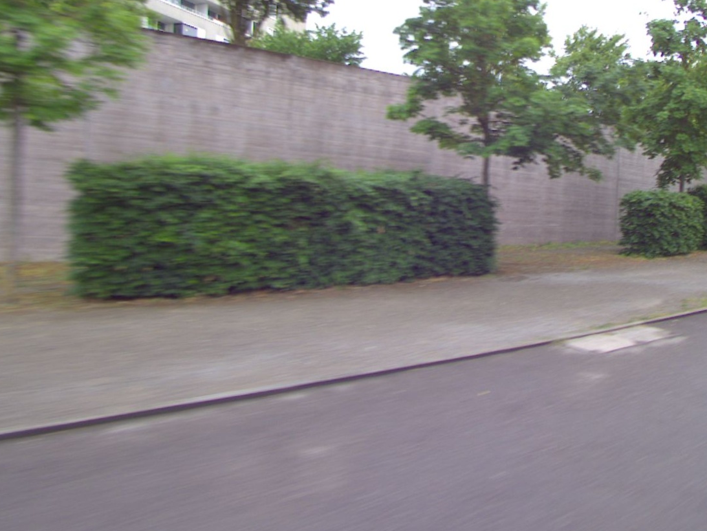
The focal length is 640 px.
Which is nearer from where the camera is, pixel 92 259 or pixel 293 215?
pixel 92 259

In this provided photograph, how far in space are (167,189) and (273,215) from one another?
1465mm

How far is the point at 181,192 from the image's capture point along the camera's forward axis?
8.53m

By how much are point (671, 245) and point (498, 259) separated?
4.93m

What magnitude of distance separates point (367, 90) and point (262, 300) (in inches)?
326

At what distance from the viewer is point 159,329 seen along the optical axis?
22.3ft

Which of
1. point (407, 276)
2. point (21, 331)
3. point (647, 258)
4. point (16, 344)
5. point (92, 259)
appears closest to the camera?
point (16, 344)

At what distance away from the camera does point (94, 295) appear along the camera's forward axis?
838cm

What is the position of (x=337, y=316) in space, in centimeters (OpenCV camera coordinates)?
(-17, 57, 766)

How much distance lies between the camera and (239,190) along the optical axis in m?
8.90

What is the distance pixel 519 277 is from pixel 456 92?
4337 mm

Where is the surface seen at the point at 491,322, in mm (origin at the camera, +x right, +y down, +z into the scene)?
(1584, 633, 7251)

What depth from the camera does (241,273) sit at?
9.12 m

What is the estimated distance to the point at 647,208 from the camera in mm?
15259

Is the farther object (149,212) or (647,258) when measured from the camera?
(647,258)

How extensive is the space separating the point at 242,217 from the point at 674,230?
464 inches

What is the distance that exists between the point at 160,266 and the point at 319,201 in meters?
2.35

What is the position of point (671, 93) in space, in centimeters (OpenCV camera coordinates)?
(853, -443, 1610)

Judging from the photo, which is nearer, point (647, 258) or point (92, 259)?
point (92, 259)

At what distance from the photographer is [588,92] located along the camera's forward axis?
1227 cm

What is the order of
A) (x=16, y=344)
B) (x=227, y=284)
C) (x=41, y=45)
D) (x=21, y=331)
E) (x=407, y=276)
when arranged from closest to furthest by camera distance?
(x=16, y=344) < (x=21, y=331) < (x=41, y=45) < (x=227, y=284) < (x=407, y=276)

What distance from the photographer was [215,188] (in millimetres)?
8729

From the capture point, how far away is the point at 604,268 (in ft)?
42.3
